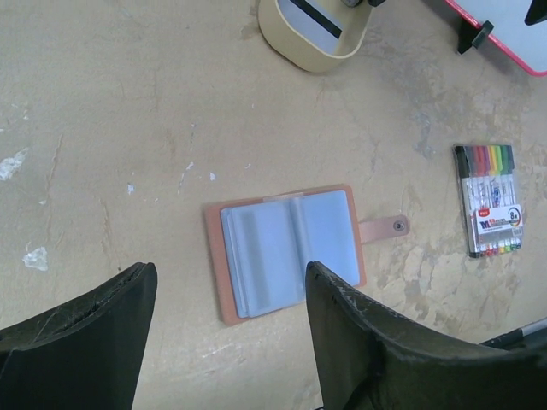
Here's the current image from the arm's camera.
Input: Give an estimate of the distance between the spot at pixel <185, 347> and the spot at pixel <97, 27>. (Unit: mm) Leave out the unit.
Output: 271
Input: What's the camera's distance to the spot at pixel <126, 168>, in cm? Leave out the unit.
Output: 29.0
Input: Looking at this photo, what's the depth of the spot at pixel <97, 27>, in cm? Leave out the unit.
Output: 28.9
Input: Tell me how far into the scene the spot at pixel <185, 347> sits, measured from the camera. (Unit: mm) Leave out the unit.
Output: 298
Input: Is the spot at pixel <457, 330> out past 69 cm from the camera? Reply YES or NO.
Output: NO
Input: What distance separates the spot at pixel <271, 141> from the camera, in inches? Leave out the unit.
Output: 14.0
